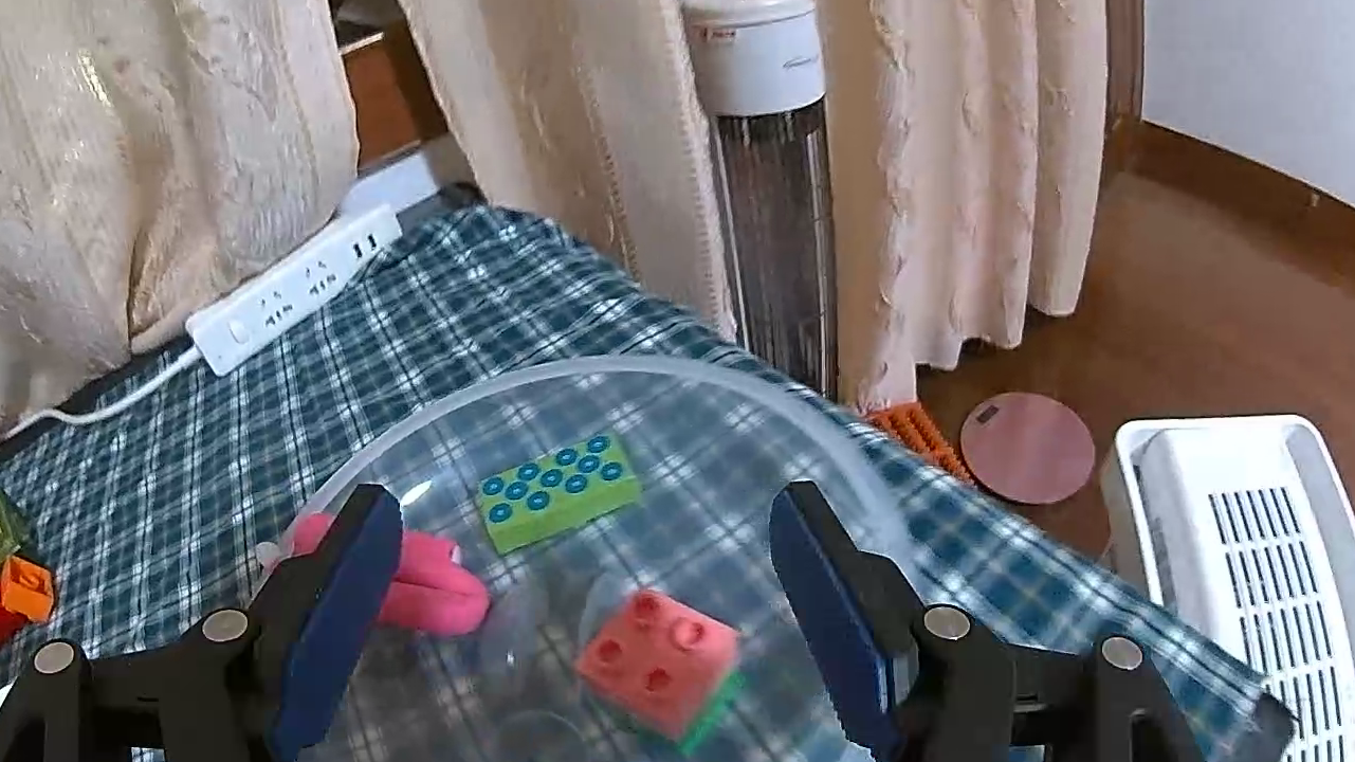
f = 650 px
The arm nudges the white power strip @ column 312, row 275 directly toward the green plate brick @ column 535, row 500. In which image direction does the white power strip move, right or left? right
If the green plate brick @ column 535, row 500 were exchanged with the white power strip, would the green plate brick @ column 535, row 500 have to travel rightward in the camera's view? no
If someone wrongly assumed the white power strip and the green plate brick @ column 535, row 500 were equally far from the camera, would they overestimate or underestimate how big the white power strip is compared with the green plate brick @ column 535, row 500? underestimate
If pixel rows were numbered from the bottom of the photo upward, which of the white power strip or the green plate brick @ column 535, row 500 would sit on a lower-numbered row? the green plate brick
If someone said the green plate brick @ column 535, row 500 is nearer the camera than the white power strip, would they be wrong or right? right
